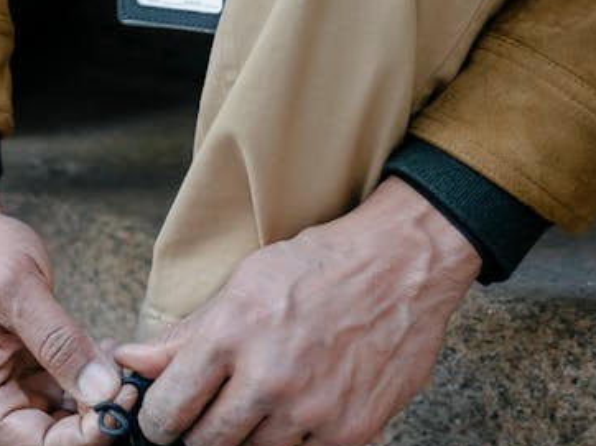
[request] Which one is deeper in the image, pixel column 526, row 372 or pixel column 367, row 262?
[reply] Pixel column 526, row 372
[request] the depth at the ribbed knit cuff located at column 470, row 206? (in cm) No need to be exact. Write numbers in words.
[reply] One hundred eighteen centimetres
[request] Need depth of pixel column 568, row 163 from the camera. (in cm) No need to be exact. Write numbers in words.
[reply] One hundred eighteen centimetres
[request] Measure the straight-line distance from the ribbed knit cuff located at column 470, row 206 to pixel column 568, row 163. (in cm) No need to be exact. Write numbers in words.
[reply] Five centimetres
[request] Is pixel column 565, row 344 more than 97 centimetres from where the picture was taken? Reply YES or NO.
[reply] YES
